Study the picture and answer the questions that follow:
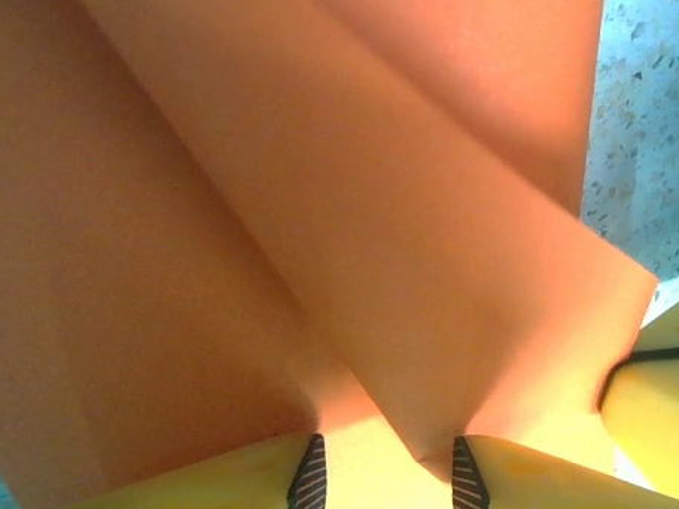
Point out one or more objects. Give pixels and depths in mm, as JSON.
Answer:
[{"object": "paper plane", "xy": [276, 189], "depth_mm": 70}]

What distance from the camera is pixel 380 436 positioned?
0.323 ft

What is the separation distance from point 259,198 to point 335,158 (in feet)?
0.034

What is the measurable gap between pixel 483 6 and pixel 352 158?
27mm

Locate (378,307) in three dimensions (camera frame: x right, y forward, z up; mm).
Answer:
(6, 84, -8)

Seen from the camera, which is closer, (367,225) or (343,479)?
(367,225)

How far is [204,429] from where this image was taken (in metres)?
0.080

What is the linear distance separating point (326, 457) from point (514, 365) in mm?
35

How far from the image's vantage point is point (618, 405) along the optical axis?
9.7 centimetres

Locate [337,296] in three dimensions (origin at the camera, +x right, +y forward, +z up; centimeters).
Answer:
(0.0, 8.1, -0.6)

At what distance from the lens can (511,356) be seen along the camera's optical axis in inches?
3.84

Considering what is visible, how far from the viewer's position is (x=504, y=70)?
8.0 centimetres

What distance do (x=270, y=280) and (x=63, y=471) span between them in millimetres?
34

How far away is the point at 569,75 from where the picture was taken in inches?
3.47

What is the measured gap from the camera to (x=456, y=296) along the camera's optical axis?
8.9 centimetres

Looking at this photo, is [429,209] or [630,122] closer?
[429,209]

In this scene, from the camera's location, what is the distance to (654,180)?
115mm
